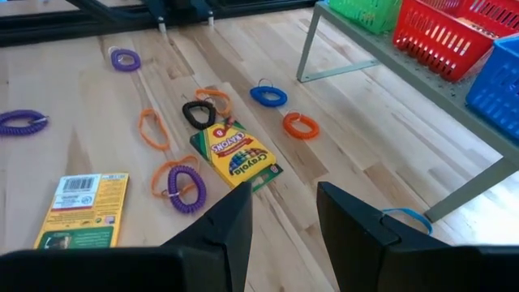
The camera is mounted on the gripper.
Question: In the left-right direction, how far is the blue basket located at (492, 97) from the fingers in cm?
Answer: 19.1 cm to the right or so.

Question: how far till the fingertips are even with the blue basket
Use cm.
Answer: 13.4 cm ahead.

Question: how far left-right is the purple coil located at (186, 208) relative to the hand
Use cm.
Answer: Should be 9.7 cm to the left.

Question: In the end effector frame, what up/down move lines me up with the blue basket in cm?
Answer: Nudge it 1.4 cm up.

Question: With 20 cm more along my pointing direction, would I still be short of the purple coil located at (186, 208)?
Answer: No

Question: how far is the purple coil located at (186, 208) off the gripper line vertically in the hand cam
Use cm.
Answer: Nudge it 11.2 cm down.

